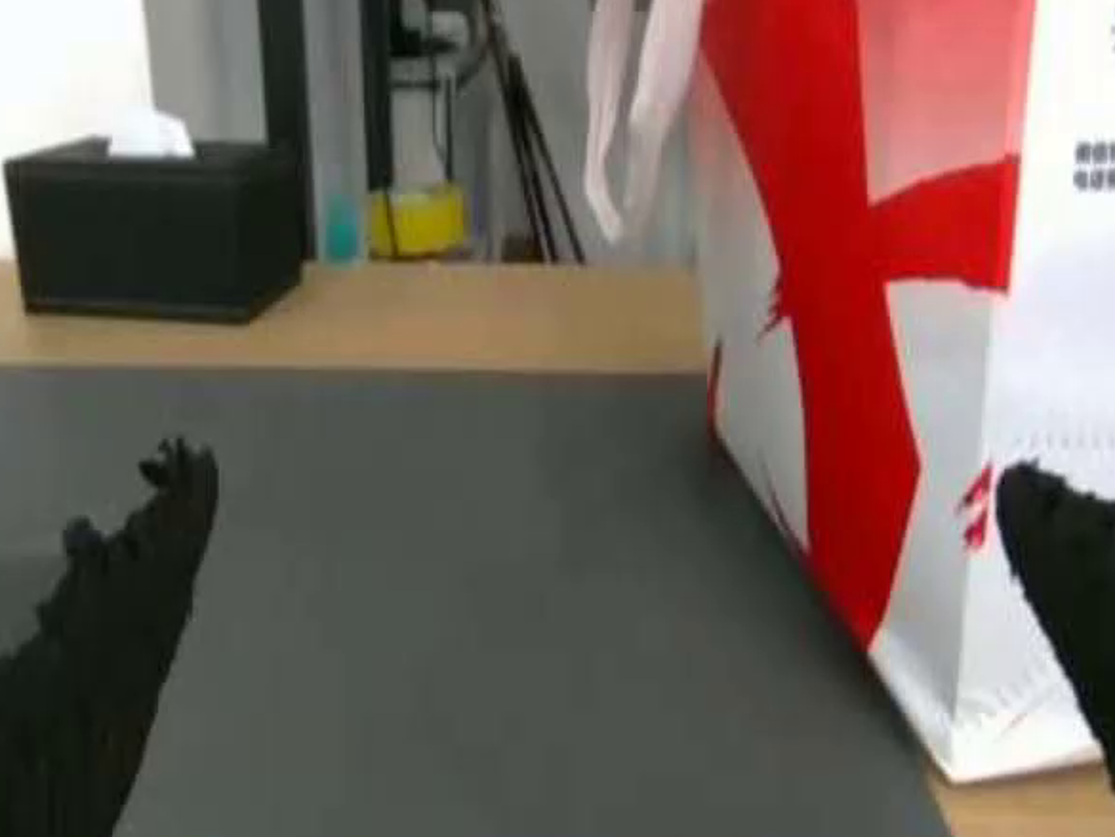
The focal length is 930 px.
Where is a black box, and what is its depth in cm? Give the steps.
Position in the image: (197, 239)
Opposite edges: (12, 224), (305, 234)
Size in the image = √((305 - 12)² + (234 - 224)²) = 293 px
True size ≈ 23.3 cm
Depth = focal length × true size / size in the image = 930 × 23.3 / 293 = 74.0 cm
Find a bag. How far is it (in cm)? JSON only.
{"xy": [1054, 81], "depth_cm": 27.0}
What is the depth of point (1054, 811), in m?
0.323
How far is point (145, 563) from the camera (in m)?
0.100
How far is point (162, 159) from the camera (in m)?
0.745
